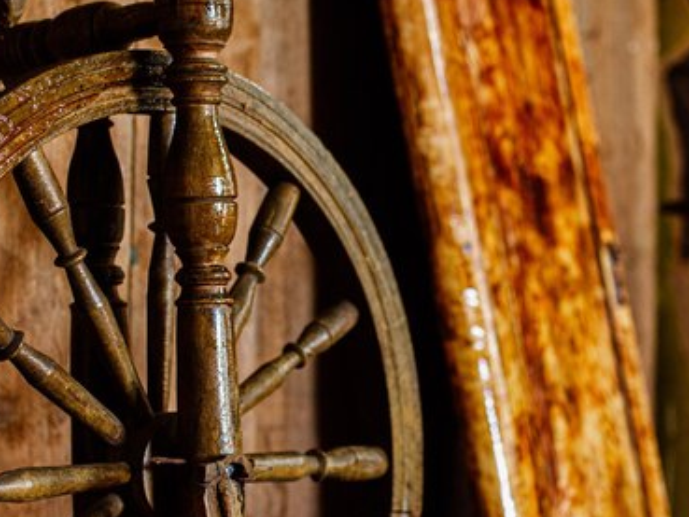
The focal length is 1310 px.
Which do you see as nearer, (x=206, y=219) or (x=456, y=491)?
(x=206, y=219)

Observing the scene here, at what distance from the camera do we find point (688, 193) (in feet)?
9.33

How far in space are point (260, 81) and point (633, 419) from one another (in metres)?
0.83

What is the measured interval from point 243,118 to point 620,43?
1647 millimetres

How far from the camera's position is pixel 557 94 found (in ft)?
6.84

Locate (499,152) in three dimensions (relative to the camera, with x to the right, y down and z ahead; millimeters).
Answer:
(224, -154, 1886)

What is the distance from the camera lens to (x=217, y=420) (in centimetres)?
115

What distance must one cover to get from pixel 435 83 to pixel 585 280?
453 millimetres

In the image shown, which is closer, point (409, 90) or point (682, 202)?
point (409, 90)

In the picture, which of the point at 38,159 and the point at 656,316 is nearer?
the point at 38,159

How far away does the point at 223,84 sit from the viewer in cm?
117

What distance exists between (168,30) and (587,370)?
105 cm

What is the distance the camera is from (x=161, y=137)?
48.6 inches

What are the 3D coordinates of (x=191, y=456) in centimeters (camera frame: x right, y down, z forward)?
(-13, 17, 114)

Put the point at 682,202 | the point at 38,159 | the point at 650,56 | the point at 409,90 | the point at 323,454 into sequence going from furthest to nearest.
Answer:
the point at 650,56
the point at 682,202
the point at 409,90
the point at 323,454
the point at 38,159

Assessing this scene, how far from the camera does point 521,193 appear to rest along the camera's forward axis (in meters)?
1.92

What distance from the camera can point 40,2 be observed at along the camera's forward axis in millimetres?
1456

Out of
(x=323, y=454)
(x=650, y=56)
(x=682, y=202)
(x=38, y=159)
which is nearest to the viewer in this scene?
(x=38, y=159)

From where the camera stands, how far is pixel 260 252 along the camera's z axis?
132 centimetres

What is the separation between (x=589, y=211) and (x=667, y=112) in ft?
2.87

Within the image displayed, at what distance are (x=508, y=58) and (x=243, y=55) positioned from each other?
1.46 ft

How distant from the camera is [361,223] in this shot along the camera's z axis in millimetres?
1413

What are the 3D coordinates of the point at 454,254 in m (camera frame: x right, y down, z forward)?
(0.15, 0.00, 1.74)
